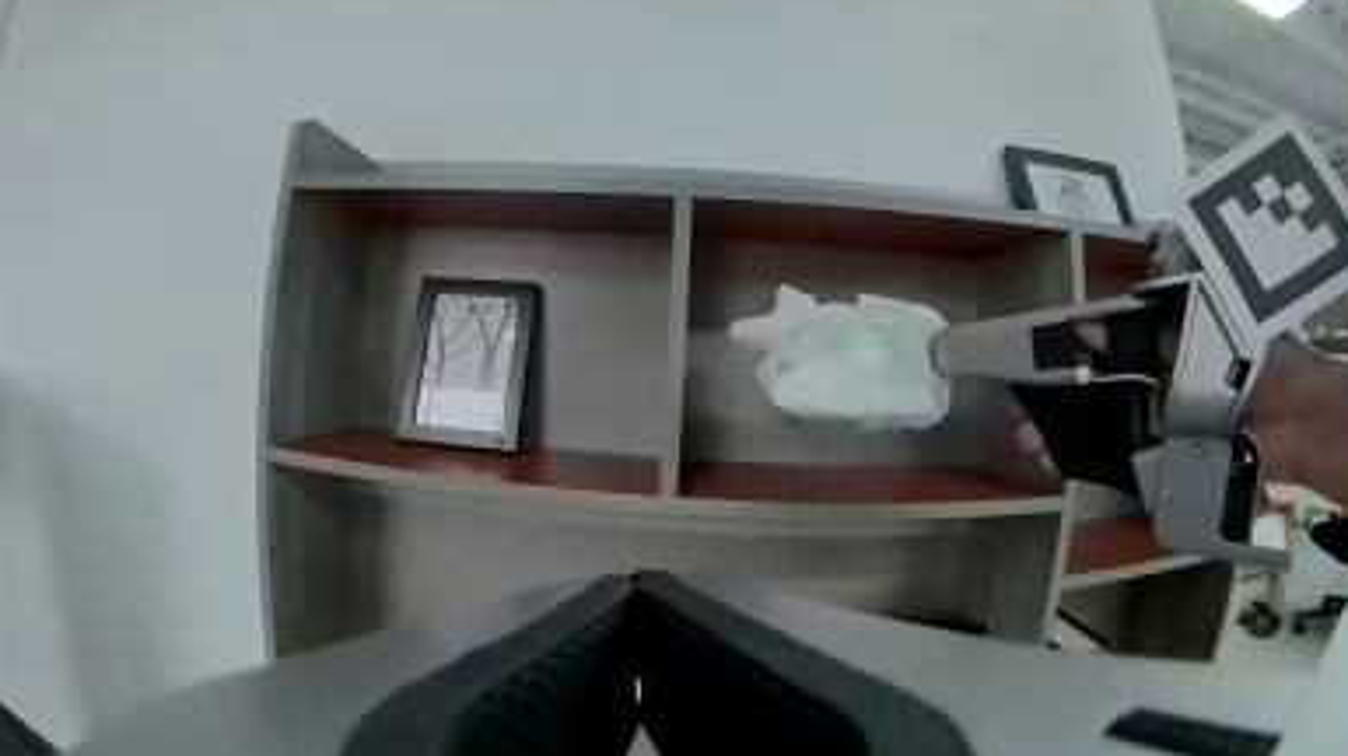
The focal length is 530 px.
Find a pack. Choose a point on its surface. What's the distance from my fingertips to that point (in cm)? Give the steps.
Where the fingertips would meet: pixel (659, 547), depth ≈ 11.0 cm
Pack: pixel (842, 351), depth ≈ 26.2 cm
Forward = object depth - fingertip depth = 26.2 - 11.0 = 15.2 cm
Right of the fingertips ≈ 10.5 cm
Down from the fingertips ≈ -2.9 cm
Total distance = √(forward² + right² + down²) = √(15.2² + 10.5² + (-2.9)²) = 18.7 cm
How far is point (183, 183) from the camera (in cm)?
52.4
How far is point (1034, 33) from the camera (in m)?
0.476
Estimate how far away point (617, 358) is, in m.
0.473
